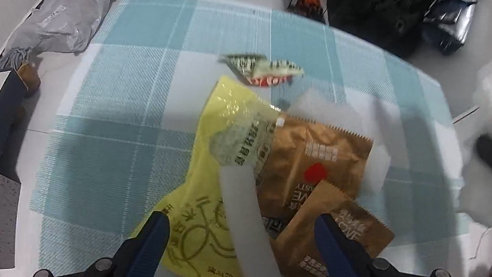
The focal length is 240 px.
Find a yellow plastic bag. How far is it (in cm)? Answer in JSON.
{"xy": [202, 202], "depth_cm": 12.8}
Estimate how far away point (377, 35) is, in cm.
32.7
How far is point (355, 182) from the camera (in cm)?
12.8
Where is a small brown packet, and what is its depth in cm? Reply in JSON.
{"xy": [302, 235], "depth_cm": 12.4}
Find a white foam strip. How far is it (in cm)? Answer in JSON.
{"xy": [260, 240], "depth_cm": 12.6}
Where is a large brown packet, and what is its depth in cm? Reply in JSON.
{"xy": [316, 160], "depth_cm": 12.8}
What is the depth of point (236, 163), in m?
0.140
